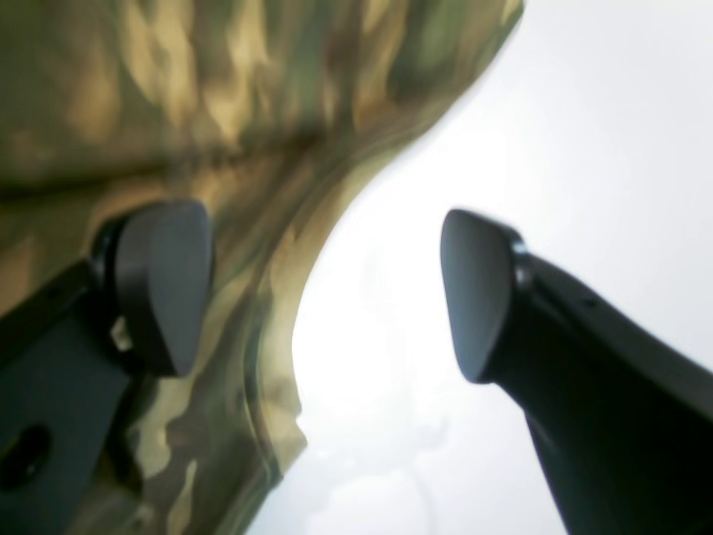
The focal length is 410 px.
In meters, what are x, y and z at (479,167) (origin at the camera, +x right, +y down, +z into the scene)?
(0.058, -0.047, 0.199)

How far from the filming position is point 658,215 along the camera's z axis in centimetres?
23.8

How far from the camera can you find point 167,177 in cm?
13.5

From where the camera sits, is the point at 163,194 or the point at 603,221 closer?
the point at 163,194

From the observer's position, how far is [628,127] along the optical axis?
22.6cm

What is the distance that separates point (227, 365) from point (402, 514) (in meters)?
0.127

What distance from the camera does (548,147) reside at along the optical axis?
211mm

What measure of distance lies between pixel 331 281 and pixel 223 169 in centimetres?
6.8

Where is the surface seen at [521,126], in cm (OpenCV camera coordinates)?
(7.9, -6.8, 20.5)

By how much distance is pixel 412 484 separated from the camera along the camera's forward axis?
0.204m

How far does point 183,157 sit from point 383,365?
0.124m

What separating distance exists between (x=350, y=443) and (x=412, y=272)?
0.085 metres

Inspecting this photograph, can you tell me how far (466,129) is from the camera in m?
0.196

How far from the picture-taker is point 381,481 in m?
0.199

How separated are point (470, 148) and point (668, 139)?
123 millimetres

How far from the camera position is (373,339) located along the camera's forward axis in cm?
19.0

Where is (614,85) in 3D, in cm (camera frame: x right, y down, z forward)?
(13.2, -9.4, 22.1)

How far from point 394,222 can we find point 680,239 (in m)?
0.175

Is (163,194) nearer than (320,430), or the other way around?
(163,194)

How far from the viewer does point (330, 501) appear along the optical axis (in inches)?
7.51

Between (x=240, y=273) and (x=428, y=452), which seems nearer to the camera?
(x=240, y=273)
